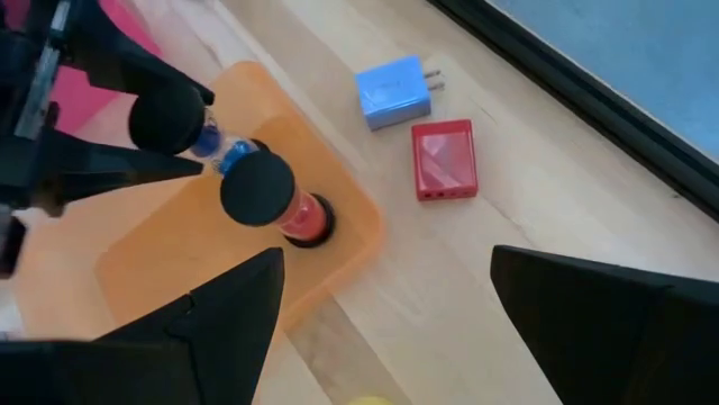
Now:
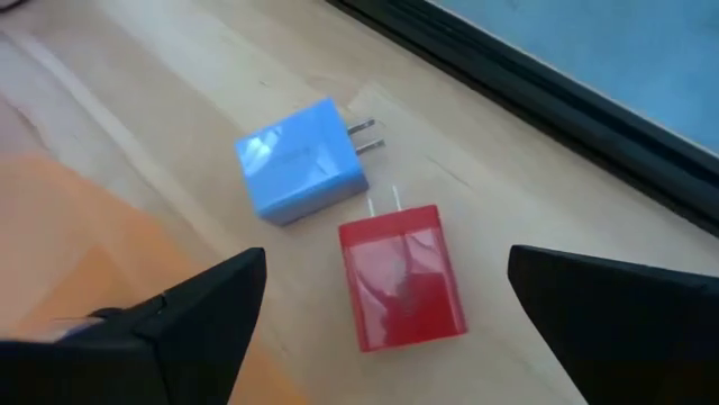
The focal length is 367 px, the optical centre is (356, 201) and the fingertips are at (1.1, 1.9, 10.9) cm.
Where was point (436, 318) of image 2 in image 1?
[461, 173]
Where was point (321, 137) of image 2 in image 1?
[407, 77]
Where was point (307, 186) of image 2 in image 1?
[395, 104]
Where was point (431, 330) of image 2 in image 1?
[458, 182]
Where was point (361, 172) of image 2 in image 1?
[428, 101]
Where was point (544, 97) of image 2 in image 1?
[546, 65]
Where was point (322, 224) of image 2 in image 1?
[399, 132]
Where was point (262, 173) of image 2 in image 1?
[369, 93]
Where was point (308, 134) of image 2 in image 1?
[399, 74]
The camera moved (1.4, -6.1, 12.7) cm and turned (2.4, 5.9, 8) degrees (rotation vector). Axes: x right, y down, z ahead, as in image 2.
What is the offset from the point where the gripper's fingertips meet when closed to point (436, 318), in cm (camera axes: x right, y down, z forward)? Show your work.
In image 1: (461, 173)
Lens distortion: small
Without the rotation = (461, 173) rotated by (-2.4, -5.9, -8) degrees = (417, 177)
Parallax in y = 177 − 318 = -141 px
Pixels from centre = 177 − 201 = -24 px
Depth = (focal length × move down − pixels from centre × move ahead) ÷ parallax = (367 × (-6.1) − (-24) × 12.7) ÷ (-141) = (-2238.7 − (-304.8)) ÷ (-141) = -1933.9 ÷ (-141) = 13.7 cm
Right of the camera = (x − centre x) × depth ÷ focal length = (436 − 356) × 13.7 ÷ 367 = 3.0 cm
Down from the camera = (y − centre y) × depth ÷ focal length = (318 − 201) × 13.7 ÷ 367 = 4.4 cm
From the fingertips = (right, down, depth) − fingertips = (3.0, 4.4, 13.7) − (1.1, 1.9, 10.9) = (1.9, 2.5, 2.8) cm
Between the fingers? no
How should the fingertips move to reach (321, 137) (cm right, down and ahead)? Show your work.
In image 1: (407, 77)
Lens distortion: small
Without the rotation = (407, 77) rotated by (-2.4, -5.9, -8) degrees = (352, 91)
Parallax in y = 91 − 137 = -46 px
Pixels from centre = 91 − 201 = -110 px
Depth = (focal length × move down − pixels from centre × move ahead) ÷ parallax = (367 × (-6.1) − (-110) × 12.7) ÷ (-46) = (-2238.7 − (-1397)) ÷ (-46) = -841.7 ÷ (-46) = 18.3 cm
Right of the camera = (x − centre x) × depth ÷ focal length = (321 − 356) × 18.3 ÷ 367 = -1.7 cm
Down from the camera = (y − centre y) × depth ÷ focal length = (137 − 201) × 18.3 ÷ 367 = -3.2 cm
From the fingertips = (right, down, depth) − fingertips = (-1.7, -3.2, 18.3) − (1.1, 1.9, 10.9) = (-2.8, -5.1, 7.4) cm
Between the fingers? no
